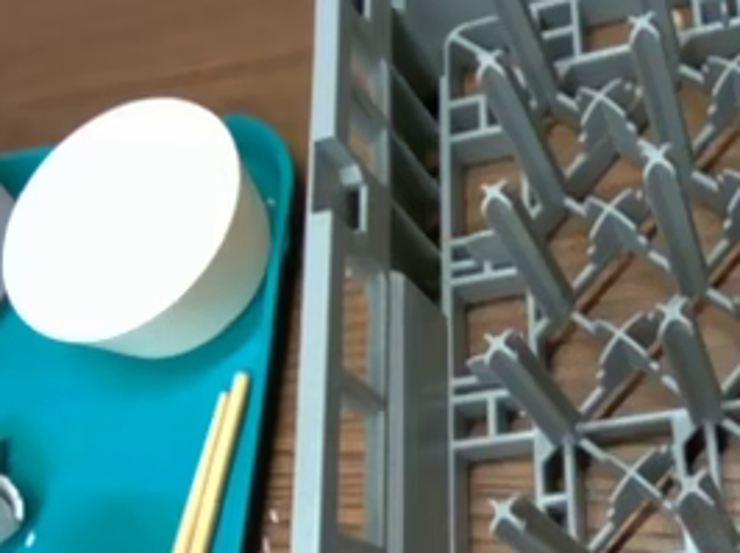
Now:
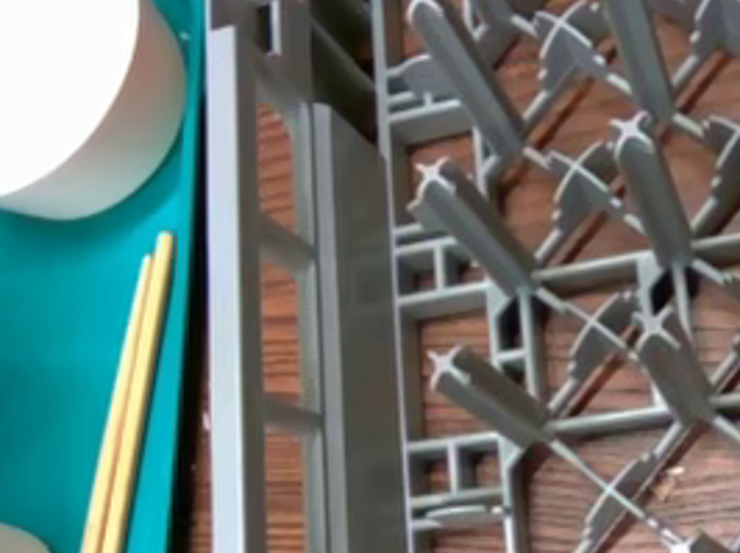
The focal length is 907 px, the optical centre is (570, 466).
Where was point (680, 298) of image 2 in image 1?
[710, 453]
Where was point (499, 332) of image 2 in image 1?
[544, 476]
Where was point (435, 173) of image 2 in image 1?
[500, 343]
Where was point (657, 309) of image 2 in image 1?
[691, 464]
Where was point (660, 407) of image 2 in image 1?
[691, 552]
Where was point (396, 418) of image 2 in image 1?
[447, 552]
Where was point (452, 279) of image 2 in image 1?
[502, 426]
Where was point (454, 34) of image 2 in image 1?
[517, 217]
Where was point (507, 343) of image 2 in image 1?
[551, 487]
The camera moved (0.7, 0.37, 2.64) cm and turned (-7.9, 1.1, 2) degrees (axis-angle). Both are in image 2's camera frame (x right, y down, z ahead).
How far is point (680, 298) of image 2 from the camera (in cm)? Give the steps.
In image 1: (710, 453)
Lens distortion: small
Without the rotation = (710, 453) rotated by (7.9, -1.1, -2) degrees = (691, 322)
Shift in y = 322 - 298 = 24 px
Pixels from centre = 322 - 466 = -144 px
Depth = (focal length × move down - pixels from centre × move ahead) / shift = (907 × 0.37 - (-144) × 2.64) / 24 = (335.59 - (-380.16)) / 24 = 715.75 / 24 = 29.8 cm
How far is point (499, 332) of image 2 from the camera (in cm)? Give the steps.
In image 1: (544, 476)
Lens distortion: small
Without the rotation = (544, 476) rotated by (7.9, -1.1, -2) degrees = (524, 352)
Shift in x = 524 - 499 = 25 px
Pixels from centre = 524 - 570 = -46 px
Depth = (focal length × move right - pixels from centre × move ahead) / shift = (907 × 0.7 - (-46) × 2.64) / 25 = (634.9 - (-121.44)) / 25 = 756.34 / 25 = 30.3 cm
